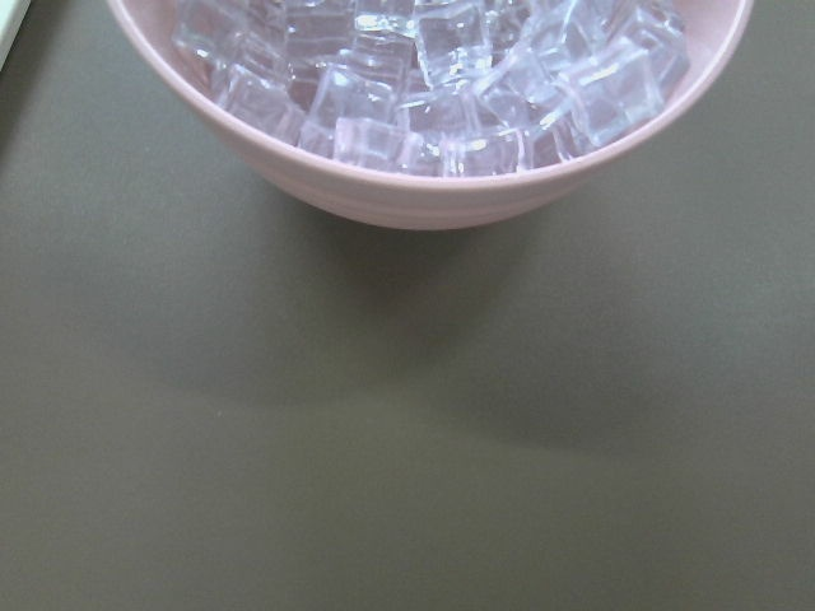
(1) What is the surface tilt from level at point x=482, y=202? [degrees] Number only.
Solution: 84
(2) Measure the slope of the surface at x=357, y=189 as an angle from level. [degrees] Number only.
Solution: 82
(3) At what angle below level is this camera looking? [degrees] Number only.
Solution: 74
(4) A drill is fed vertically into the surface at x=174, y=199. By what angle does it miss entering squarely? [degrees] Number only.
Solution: 0
